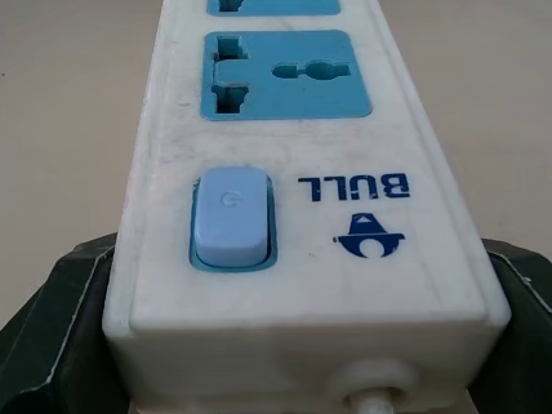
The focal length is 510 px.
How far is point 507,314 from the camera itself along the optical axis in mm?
69

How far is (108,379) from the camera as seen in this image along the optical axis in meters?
0.068

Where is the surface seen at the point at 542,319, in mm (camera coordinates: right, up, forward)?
(34, -14, 66)

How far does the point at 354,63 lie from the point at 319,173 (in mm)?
35

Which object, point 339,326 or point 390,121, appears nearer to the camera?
point 339,326

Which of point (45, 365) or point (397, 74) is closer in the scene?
point (45, 365)

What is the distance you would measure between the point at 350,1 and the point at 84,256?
0.090 m

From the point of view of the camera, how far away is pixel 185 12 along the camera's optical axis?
120 mm

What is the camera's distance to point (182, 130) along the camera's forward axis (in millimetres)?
89

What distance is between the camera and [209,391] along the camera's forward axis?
73mm

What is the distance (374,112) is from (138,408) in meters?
0.064

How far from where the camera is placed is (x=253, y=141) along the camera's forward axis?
0.087m

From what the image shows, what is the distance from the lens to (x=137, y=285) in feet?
0.224

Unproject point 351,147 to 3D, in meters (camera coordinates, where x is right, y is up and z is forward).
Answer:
(0.013, 0.010, 0.087)

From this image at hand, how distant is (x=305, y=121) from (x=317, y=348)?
0.135 ft

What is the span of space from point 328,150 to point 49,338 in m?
0.051

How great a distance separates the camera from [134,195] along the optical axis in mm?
78

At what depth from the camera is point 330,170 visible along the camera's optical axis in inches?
3.26

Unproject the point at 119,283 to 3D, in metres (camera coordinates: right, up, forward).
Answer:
(-0.021, -0.010, 0.069)

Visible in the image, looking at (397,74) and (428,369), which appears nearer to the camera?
(428,369)
